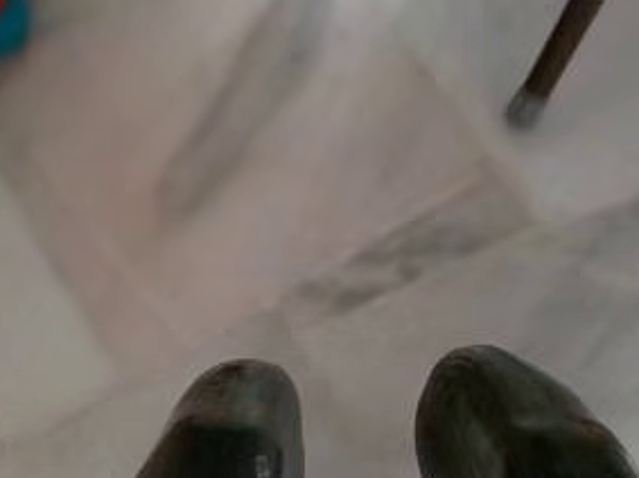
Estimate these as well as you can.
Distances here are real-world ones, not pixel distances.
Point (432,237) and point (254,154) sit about 154 millimeters from each other.
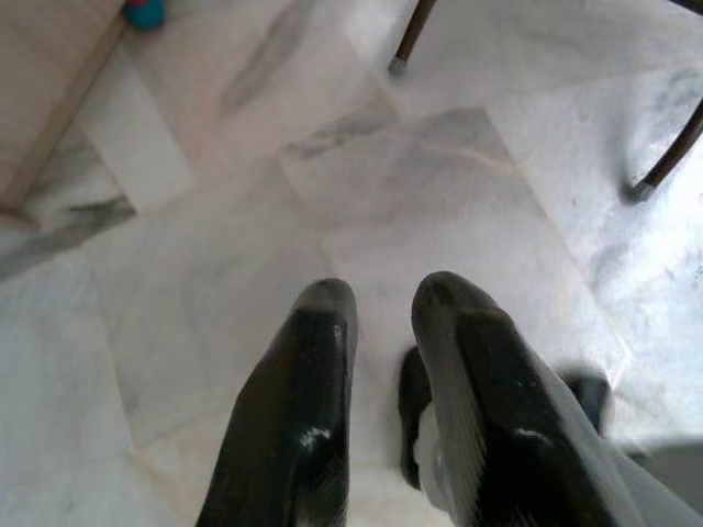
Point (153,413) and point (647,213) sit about 807 millimeters from each other.
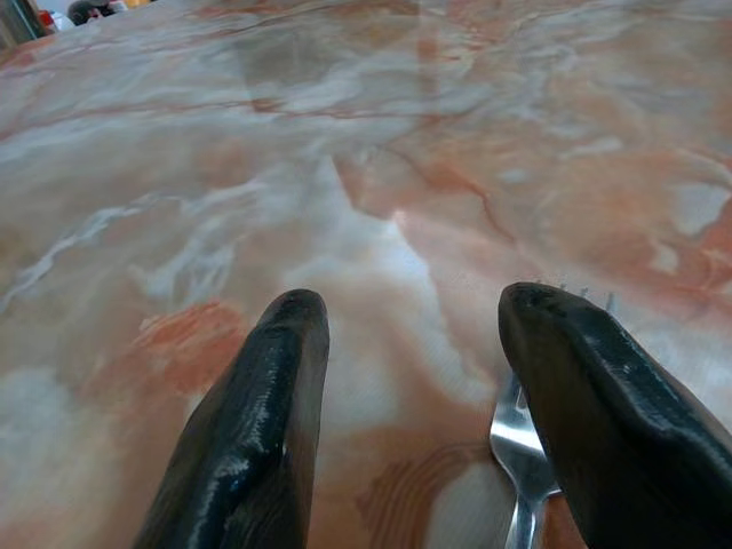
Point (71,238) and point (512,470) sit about 212 millimeters from each other.
